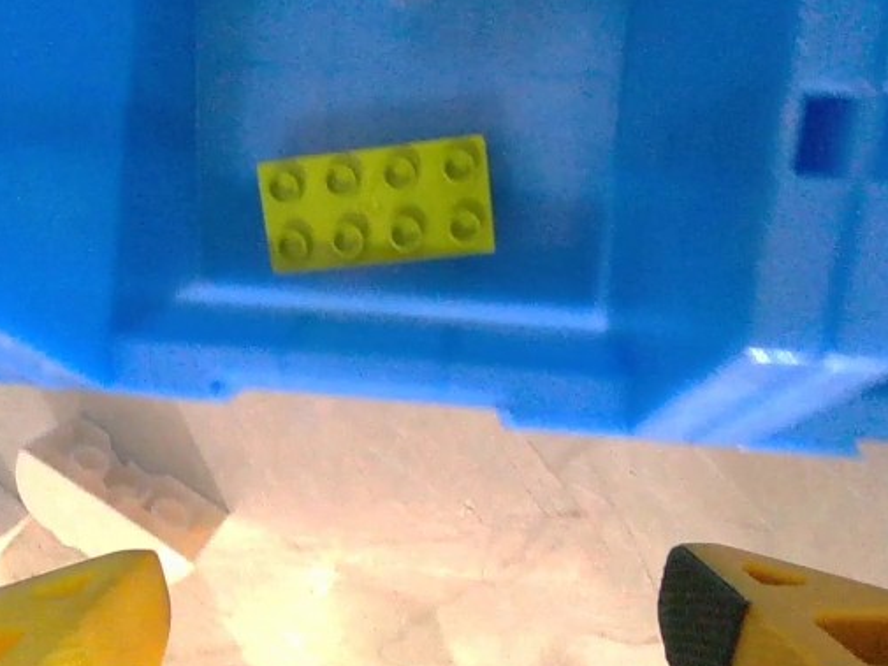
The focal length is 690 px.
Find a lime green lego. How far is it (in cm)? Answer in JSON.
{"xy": [408, 201], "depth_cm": 18.9}
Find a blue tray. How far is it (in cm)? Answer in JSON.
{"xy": [711, 90], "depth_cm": 12.6}
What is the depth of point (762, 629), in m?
0.07
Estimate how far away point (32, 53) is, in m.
0.14
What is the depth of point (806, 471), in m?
0.22
